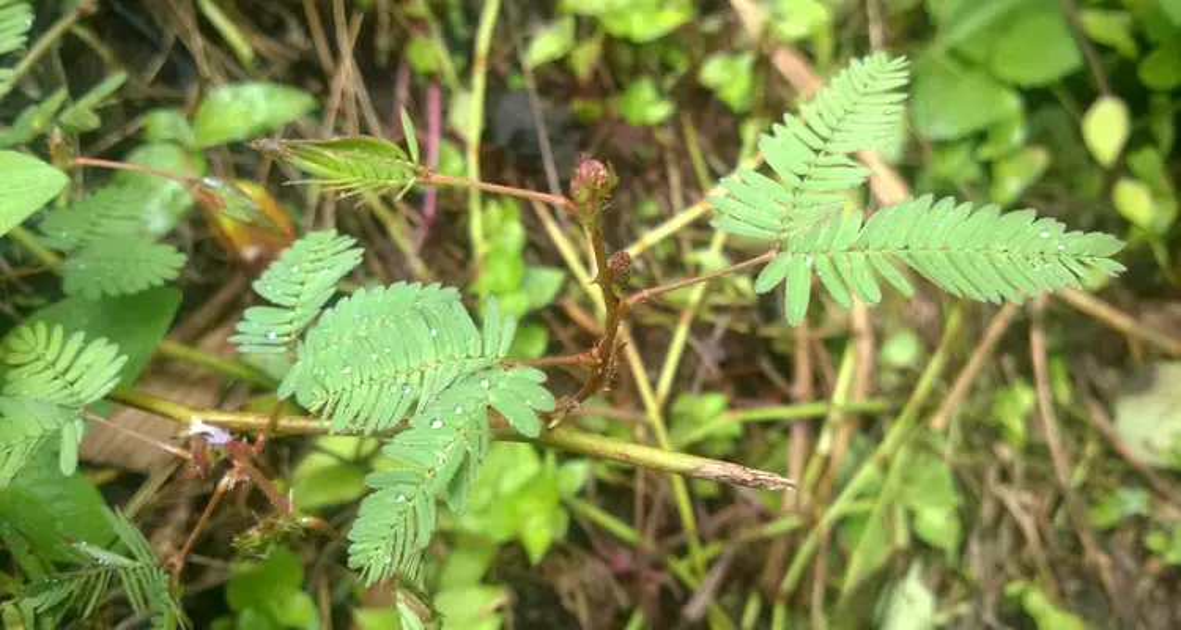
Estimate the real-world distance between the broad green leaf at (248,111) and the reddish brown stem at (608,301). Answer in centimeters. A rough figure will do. 10
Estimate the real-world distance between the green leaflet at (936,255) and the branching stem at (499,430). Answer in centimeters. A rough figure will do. 5
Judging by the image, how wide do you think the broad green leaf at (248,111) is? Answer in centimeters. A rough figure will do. 1
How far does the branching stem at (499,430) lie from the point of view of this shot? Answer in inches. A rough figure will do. 5
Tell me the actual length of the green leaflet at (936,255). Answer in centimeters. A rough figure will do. 4
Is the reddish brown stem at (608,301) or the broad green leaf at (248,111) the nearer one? reddish brown stem
